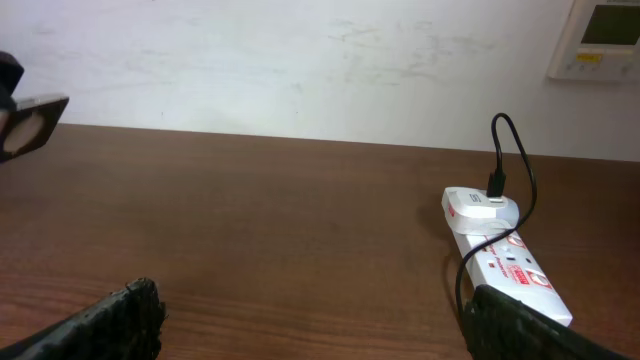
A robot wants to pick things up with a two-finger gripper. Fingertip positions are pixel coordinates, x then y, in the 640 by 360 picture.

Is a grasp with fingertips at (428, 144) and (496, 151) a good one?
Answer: No

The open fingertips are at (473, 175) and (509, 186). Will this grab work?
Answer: Yes

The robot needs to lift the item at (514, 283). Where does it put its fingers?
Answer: [[477, 187], [510, 188]]

